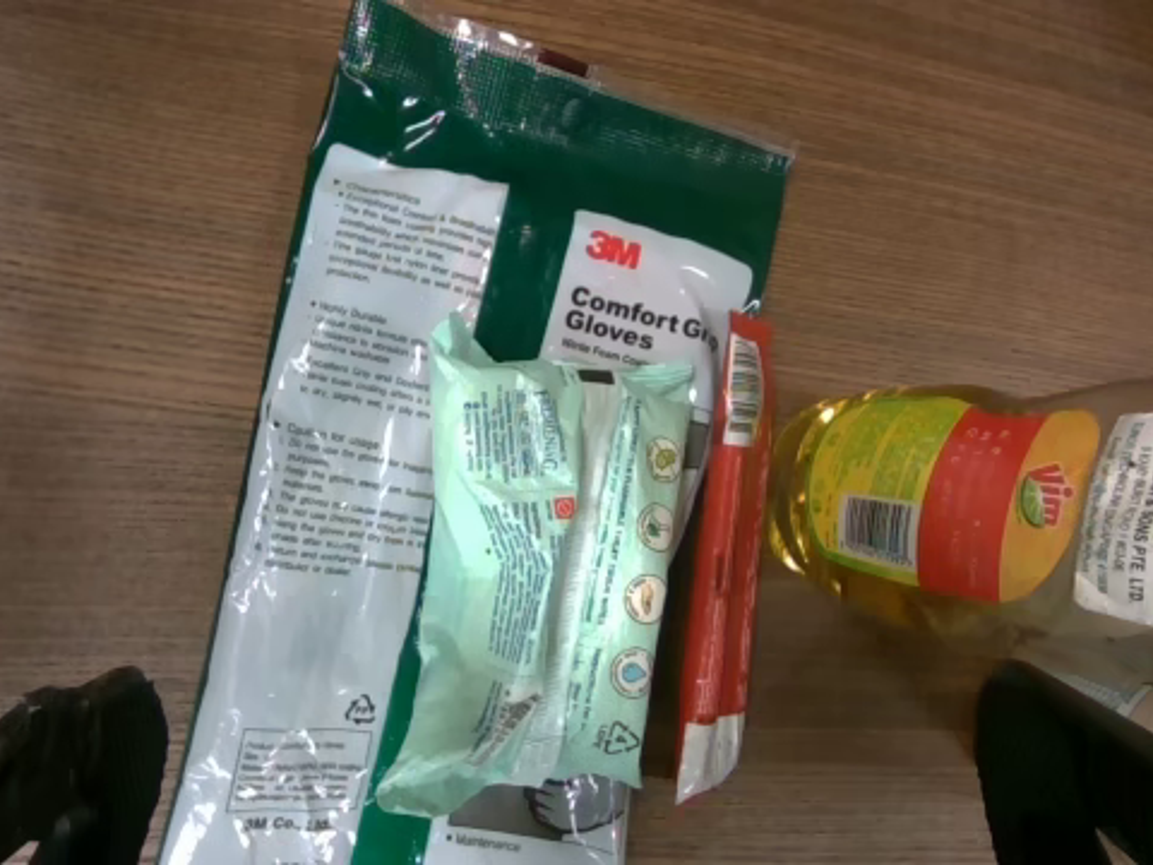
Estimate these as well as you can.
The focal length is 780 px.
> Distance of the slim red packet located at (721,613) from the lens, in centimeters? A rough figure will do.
around 23 centimeters
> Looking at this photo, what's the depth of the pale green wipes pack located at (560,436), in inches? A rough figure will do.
around 8 inches
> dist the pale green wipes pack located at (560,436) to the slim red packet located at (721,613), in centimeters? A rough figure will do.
around 8 centimeters
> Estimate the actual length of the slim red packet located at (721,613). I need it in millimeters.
around 143 millimeters
